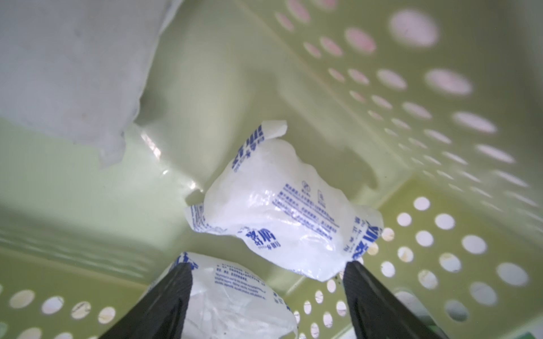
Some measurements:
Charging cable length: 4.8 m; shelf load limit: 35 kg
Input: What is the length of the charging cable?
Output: 4.8 m
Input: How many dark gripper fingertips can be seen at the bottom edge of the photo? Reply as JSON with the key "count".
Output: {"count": 2}
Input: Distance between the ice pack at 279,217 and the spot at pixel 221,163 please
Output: 4.6 centimeters
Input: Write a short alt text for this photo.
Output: Printed white packets in a green perforated basket
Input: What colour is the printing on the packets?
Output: Blue
